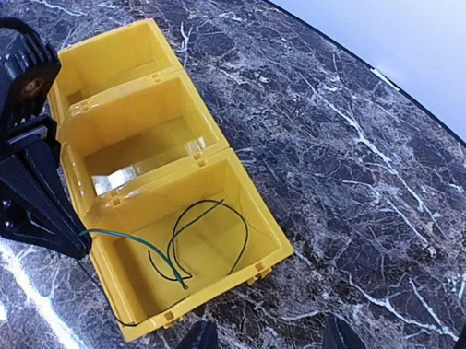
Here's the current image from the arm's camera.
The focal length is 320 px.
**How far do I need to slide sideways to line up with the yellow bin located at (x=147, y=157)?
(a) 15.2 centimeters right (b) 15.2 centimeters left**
b

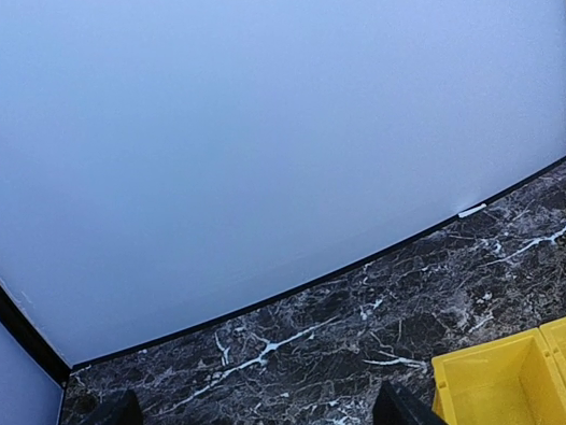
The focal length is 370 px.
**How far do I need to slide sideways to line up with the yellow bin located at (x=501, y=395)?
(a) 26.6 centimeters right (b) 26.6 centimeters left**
a

